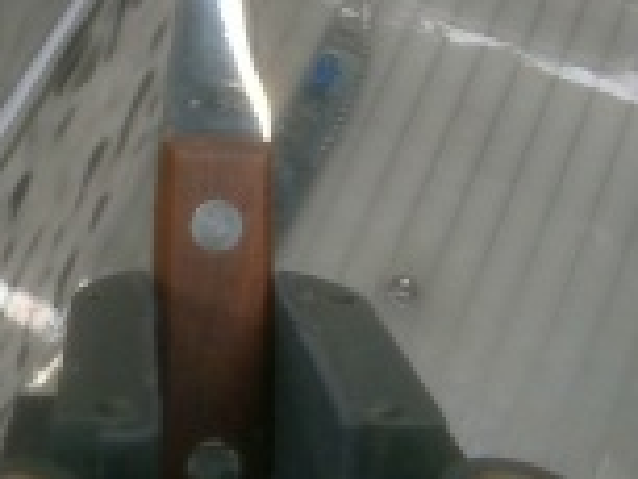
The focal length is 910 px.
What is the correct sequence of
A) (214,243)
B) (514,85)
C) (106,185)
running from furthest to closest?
1. (514,85)
2. (106,185)
3. (214,243)

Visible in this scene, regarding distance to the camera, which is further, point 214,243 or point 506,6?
point 506,6

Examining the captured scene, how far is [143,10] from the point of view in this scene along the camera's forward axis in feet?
0.641

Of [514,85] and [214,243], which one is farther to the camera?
[514,85]

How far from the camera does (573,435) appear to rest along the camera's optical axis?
0.226 meters

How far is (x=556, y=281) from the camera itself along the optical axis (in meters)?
0.242

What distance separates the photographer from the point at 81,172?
0.649 feet

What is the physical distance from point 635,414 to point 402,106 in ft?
0.318

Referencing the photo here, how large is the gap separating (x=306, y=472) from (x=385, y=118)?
7.26 inches

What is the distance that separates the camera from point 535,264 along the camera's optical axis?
9.56 inches

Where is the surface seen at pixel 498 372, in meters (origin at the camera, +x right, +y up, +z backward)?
(0.042, -0.032, -0.230)

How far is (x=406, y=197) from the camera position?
24.6 centimetres

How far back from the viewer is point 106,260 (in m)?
0.230

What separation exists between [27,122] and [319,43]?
11.9cm

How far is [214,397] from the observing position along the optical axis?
0.086 metres

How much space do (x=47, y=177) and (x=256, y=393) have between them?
0.107 metres

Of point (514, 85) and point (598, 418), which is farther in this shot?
point (514, 85)

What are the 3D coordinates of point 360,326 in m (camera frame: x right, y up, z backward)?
(0.003, -0.008, -0.087)

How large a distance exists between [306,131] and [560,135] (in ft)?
0.218

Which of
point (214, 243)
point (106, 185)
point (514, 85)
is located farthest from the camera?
point (514, 85)

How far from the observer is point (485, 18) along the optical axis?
0.889ft

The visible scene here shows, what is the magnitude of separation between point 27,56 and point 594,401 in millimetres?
170

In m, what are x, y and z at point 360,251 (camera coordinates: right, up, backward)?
(0.009, -0.003, -0.239)
